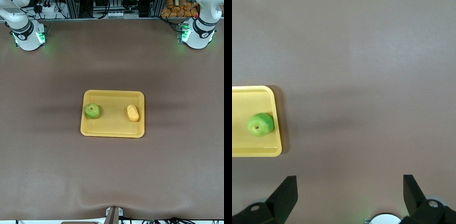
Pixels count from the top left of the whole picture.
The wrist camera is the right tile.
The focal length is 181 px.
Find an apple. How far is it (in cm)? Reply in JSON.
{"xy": [260, 123], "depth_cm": 59.8}
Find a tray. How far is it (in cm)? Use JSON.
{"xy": [244, 150], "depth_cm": 68.6}
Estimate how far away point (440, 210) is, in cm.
9.8
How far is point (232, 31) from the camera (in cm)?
59.5
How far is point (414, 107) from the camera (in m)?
0.621
